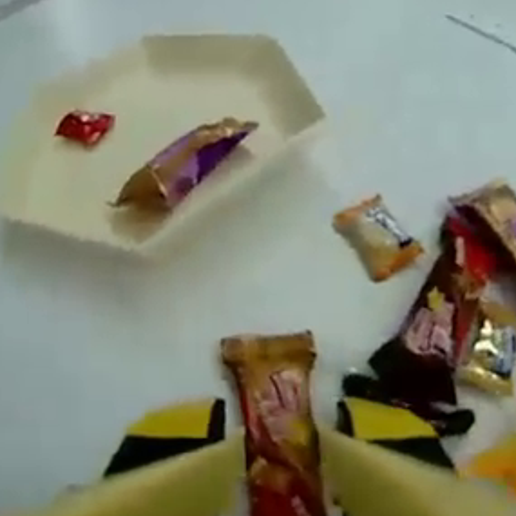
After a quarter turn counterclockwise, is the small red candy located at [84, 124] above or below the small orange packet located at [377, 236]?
below
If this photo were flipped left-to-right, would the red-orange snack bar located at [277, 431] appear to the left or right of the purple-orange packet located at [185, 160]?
left
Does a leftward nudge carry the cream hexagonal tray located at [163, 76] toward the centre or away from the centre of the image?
away from the centre
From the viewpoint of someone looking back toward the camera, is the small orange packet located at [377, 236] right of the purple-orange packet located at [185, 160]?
no
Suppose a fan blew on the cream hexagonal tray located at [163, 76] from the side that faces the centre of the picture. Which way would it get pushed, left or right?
left
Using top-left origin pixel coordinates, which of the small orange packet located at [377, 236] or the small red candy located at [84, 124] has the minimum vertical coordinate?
the small red candy
